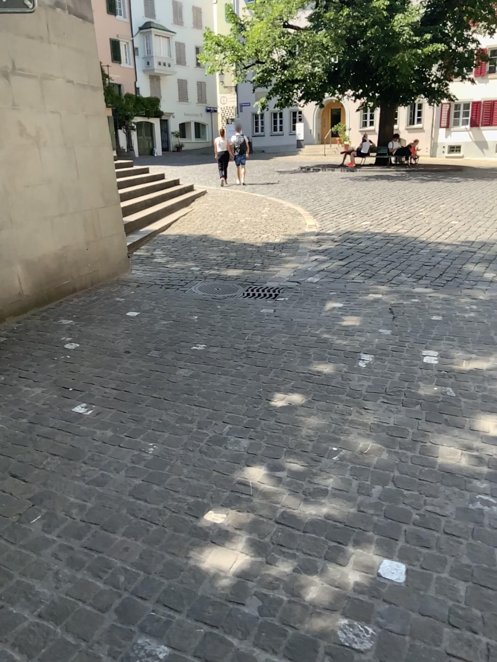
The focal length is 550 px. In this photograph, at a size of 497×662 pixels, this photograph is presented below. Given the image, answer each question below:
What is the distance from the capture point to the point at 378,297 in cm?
484

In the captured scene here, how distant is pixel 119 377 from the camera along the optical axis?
3.35m

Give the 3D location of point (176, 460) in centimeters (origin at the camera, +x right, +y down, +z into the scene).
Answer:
(-33, 60, 249)

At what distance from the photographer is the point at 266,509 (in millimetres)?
2160

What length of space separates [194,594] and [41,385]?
1895 mm

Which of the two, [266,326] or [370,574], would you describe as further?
[266,326]

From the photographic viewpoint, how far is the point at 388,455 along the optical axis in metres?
2.54

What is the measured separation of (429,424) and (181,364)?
5.16 feet

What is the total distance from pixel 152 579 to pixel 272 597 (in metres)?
0.39

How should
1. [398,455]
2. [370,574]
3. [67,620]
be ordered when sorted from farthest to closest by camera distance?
[398,455] > [370,574] > [67,620]

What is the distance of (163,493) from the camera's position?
7.38 ft

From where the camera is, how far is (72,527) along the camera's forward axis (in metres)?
2.05

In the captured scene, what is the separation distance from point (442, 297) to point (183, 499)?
11.3 ft

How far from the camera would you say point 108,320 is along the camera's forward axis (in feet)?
14.4

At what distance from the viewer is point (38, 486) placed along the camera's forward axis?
2287 millimetres

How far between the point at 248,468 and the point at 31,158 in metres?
3.58

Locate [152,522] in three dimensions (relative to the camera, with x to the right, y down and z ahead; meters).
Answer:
(-0.37, 0.73, 2.08)

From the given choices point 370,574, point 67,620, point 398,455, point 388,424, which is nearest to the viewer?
point 67,620

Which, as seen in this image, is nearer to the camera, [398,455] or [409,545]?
[409,545]

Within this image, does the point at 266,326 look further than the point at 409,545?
Yes

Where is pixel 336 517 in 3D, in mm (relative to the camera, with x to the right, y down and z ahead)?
(335, 725, 2119)

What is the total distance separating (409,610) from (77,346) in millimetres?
2843

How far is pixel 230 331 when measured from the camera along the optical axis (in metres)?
4.14
